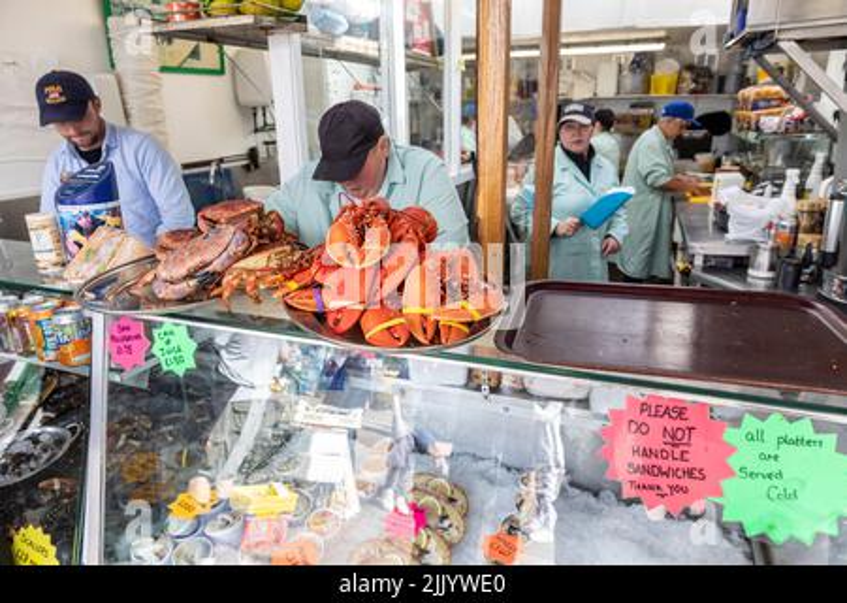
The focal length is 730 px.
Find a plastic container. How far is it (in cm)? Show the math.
Location: (87, 206)
Opposite edges: (66, 257), (108, 162)
Size in the image = √((108 − 66)² + (257 − 162)²) = 104 px
True size ≈ 24.0 cm
Distance from the camera = focal length × true size ÷ size in the image = 730 × 24.0 ÷ 104 = 168.5 cm
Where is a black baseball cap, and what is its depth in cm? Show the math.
Location: (347, 140)
Opposite edges: (326, 179), (364, 102)
Size in the image = √((364 − 326)² + (179 − 102)²) = 86 px
True size ≈ 22.8 cm
Distance from the camera = focal length × true size ÷ size in the image = 730 × 22.8 ÷ 86 = 193.5 cm
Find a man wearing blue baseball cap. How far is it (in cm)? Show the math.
Location: (366, 178)
Opposite edges: (285, 183), (454, 187)
Size in the image = √((454 − 285)² + (187 − 183)²) = 169 px
True size ≈ 48.6 cm
Distance from the camera = focal length × true size ÷ size in the image = 730 × 48.6 ÷ 169 = 209.9 cm
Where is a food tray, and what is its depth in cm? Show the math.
Location: (364, 345)
Opposite edges: (288, 317), (494, 326)
Size in the image = √((494 − 288)² + (326 − 317)²) = 206 px
True size ≈ 35.3 cm
Distance from the camera = focal length × true size ÷ size in the image = 730 × 35.3 ÷ 206 = 125.1 cm
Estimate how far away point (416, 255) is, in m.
1.247
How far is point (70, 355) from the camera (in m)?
1.767
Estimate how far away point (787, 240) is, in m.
2.560
